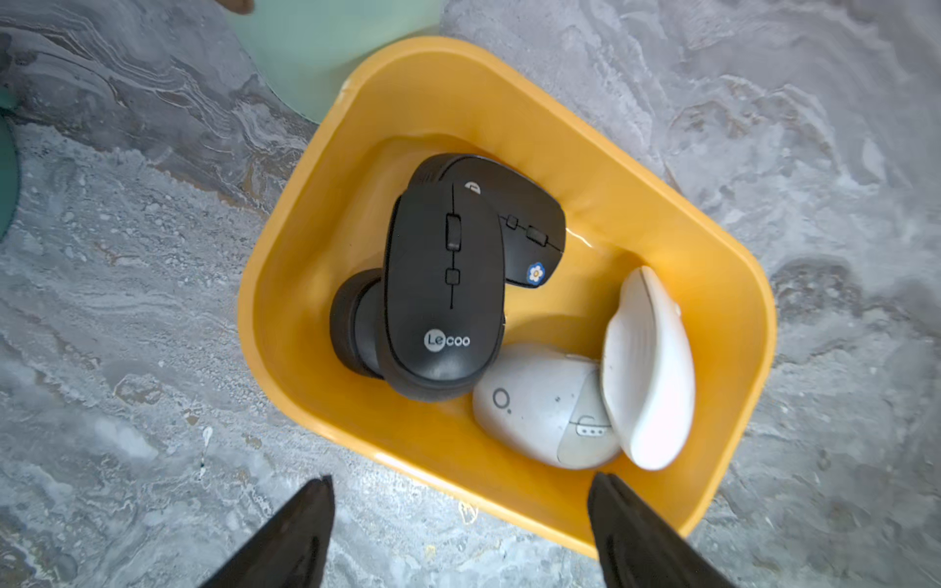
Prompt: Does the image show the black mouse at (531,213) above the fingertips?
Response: Yes.

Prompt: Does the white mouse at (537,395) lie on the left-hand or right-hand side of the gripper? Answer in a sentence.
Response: The side of the gripper that the white mouse at (537,395) is on is the right.

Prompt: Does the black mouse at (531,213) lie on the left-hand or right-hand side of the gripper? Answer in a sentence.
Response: The side of the gripper that the black mouse at (531,213) is on is the right.

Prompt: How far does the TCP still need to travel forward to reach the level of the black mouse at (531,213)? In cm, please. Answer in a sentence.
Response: The remaining forward travel before the fingers are even with the black mouse at (531,213) is 12 cm.

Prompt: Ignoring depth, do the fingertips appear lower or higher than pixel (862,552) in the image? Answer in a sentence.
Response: In the image, the fingertips appear higher than pixel (862,552).

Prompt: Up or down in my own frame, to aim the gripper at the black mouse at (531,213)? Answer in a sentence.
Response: To aim directly at the black mouse at (531,213), the end effector must shift, in its own frame, up.

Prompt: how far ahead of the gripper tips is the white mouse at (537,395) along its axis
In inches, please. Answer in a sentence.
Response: Looking down the gripper's axis, the fingertips are behind the white mouse at (537,395) by 3 in.

